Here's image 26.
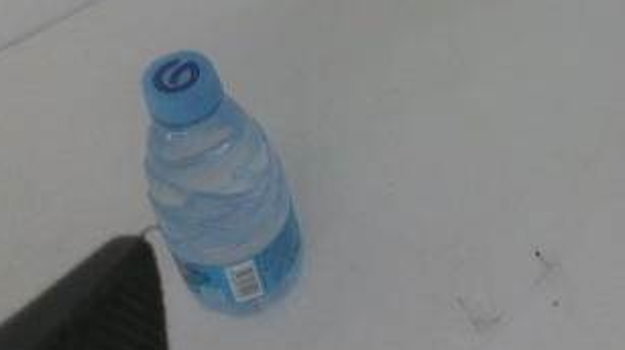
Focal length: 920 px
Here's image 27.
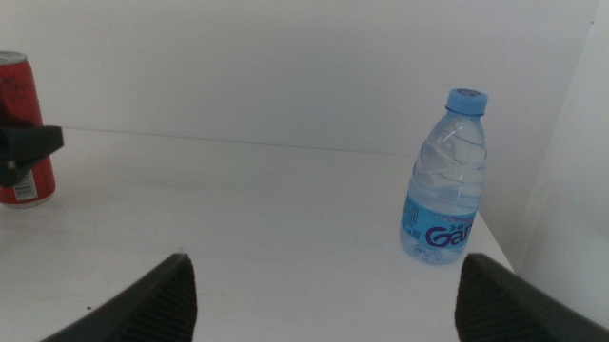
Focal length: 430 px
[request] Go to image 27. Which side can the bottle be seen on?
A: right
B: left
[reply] A
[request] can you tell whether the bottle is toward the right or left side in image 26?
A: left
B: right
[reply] A
